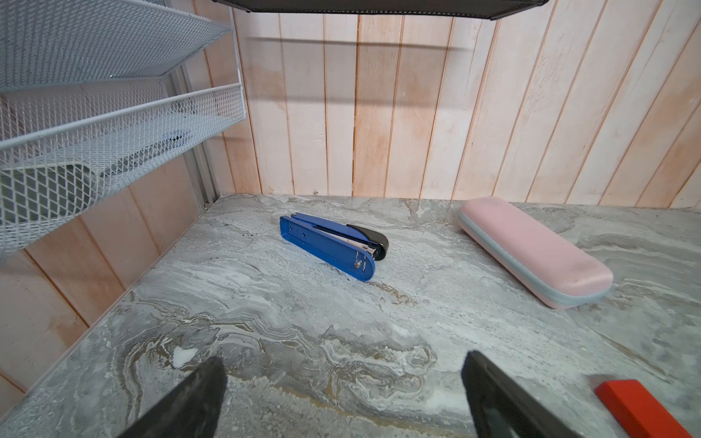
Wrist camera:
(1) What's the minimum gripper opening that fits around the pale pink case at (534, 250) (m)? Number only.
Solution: 0.071
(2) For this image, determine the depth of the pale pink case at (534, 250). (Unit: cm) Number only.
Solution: 27.1
